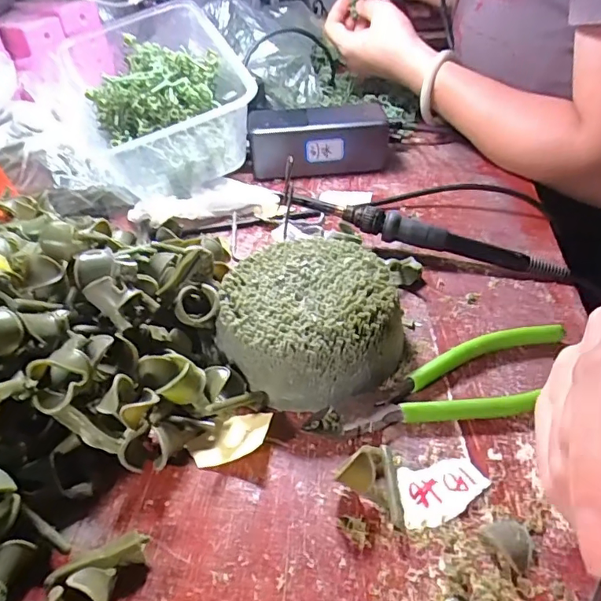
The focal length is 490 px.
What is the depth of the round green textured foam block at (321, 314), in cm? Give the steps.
Edges: (215, 325), (403, 325)
Real span: about 10.9 cm
Span in pixels = 403 - 215 = 188 px
Distance = focal length * real span / span in pixels = 490 * 10.9 / 188 = 28.4 cm
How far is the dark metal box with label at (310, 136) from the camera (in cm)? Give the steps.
Edges: (250, 145), (389, 136)
Real span: about 13.2 cm
Span in pixels = sqrt((389 - 250)^2 + (145 - 136)^2) = 139 px
Distance = focal length * real span / span in pixels = 490 * 13.2 / 139 = 46.5 cm
